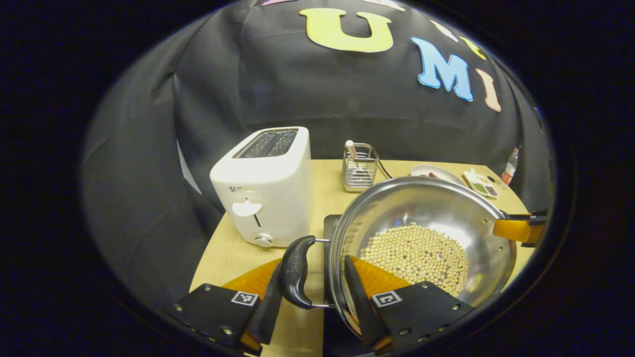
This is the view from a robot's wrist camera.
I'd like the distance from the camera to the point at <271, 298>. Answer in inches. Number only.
2.7
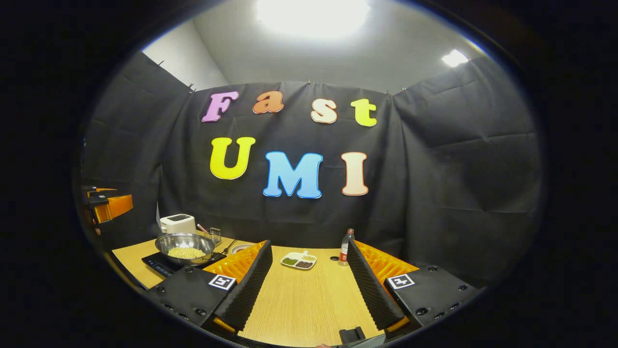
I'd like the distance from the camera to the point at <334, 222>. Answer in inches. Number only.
35.9
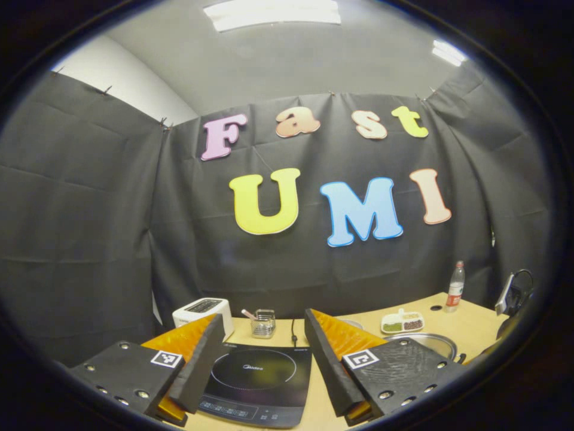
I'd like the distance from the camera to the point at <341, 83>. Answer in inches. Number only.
80.2
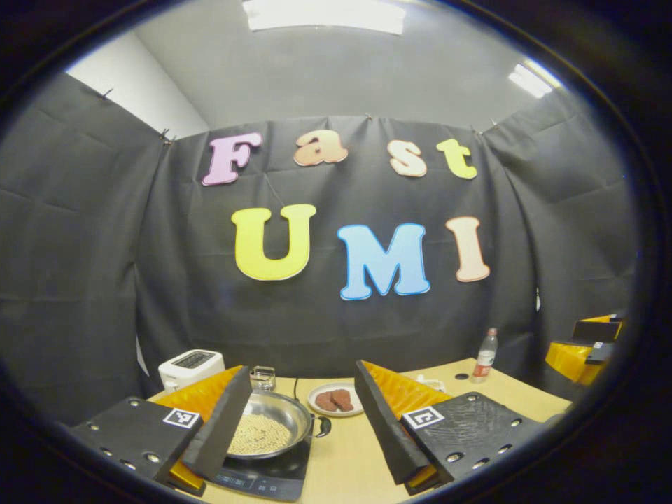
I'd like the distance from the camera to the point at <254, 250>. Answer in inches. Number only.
34.2
